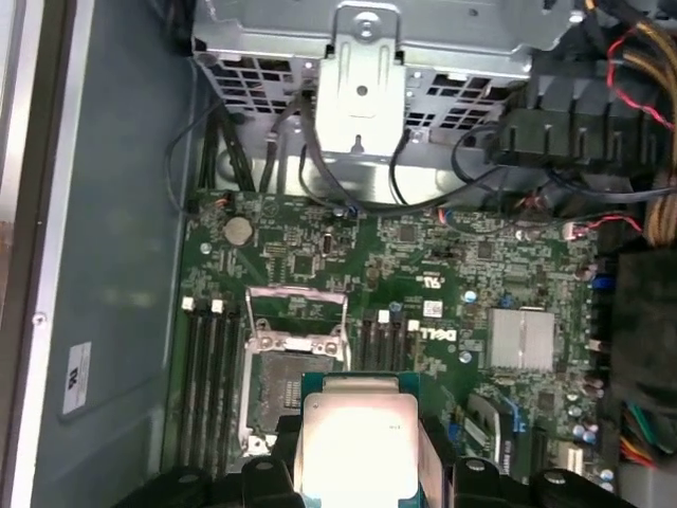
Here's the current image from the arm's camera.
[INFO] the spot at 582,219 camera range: 0.302 m
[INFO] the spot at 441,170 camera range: 0.327 m
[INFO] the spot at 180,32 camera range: 0.246 m
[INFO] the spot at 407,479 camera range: 0.149 m
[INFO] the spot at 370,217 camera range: 0.310 m
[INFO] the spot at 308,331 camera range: 0.304 m
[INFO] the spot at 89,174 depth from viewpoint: 0.186 m
